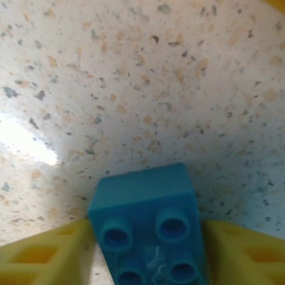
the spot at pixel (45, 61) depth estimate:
72 millimeters
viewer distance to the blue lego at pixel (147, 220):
68 millimeters
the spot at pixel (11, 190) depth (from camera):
88 millimeters
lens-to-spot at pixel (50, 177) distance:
85 millimeters
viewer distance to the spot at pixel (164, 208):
66 millimeters
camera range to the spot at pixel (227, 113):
76 millimeters
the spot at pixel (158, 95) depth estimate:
75 millimeters
